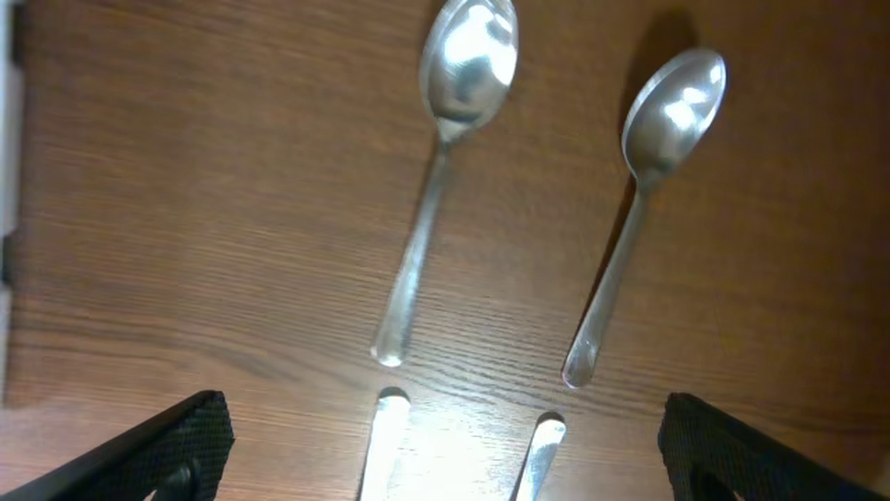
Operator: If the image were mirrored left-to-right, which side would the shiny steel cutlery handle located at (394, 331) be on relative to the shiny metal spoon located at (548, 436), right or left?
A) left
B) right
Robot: B) right
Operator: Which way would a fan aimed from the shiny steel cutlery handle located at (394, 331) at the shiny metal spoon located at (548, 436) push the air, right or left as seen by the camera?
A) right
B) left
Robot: A) right
